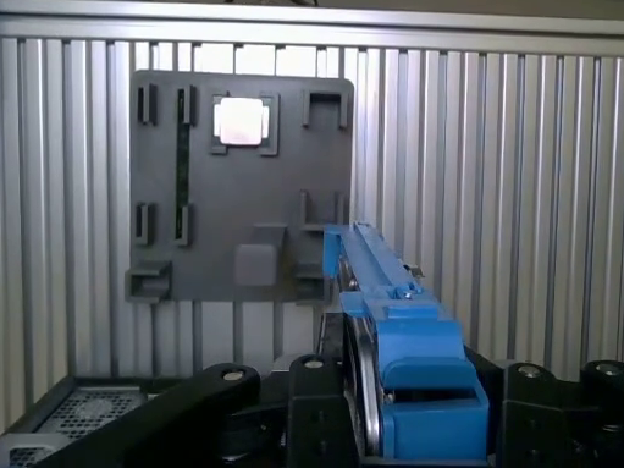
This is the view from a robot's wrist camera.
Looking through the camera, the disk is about 17 cm away.
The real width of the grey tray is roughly 20 cm.
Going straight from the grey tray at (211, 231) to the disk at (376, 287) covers 31 cm.
